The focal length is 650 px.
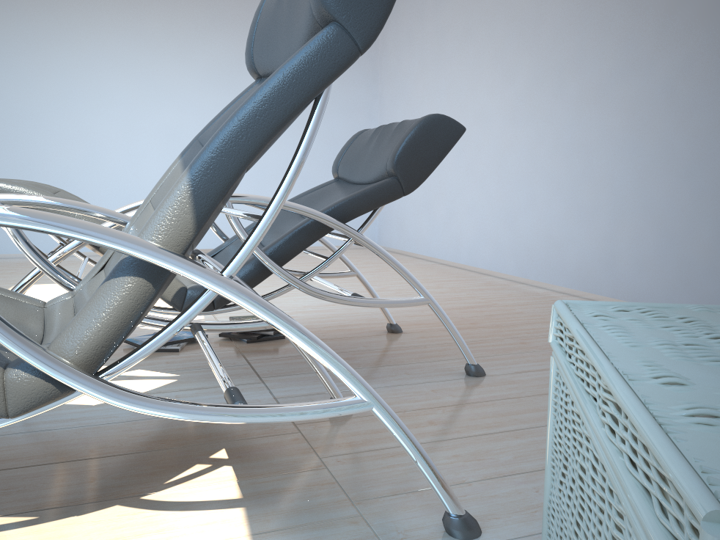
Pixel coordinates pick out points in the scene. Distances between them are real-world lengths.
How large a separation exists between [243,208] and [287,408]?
5.91m

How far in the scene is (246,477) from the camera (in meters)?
1.56

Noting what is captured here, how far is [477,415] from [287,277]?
74cm

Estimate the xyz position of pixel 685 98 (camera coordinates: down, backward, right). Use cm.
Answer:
(-88, -336, 168)

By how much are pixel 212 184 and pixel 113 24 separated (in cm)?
598

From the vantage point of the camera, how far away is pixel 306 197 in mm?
2740

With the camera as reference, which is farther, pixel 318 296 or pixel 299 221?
pixel 299 221

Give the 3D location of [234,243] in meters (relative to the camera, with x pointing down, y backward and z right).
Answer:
(-0.11, -2.65, -0.51)

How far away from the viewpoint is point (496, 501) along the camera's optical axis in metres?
1.45

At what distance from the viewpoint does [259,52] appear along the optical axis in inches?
64.9

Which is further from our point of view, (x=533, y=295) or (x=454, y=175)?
(x=454, y=175)

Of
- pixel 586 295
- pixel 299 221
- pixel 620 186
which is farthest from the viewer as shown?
pixel 586 295

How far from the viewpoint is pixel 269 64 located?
5.23 feet

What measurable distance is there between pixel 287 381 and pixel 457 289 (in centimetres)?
236

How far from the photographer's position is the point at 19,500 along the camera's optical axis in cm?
144

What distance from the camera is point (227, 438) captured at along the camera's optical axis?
5.91 ft

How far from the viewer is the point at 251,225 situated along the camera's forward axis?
108 inches

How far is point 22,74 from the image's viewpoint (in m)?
6.03

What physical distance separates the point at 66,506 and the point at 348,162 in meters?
1.76

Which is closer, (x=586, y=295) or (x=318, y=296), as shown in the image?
(x=318, y=296)

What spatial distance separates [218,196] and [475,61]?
4615 mm

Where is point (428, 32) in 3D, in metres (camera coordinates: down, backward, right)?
(-2.21, -6.06, 0.64)

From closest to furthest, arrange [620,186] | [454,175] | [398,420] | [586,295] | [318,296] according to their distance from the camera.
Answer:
[398,420] → [318,296] → [620,186] → [586,295] → [454,175]
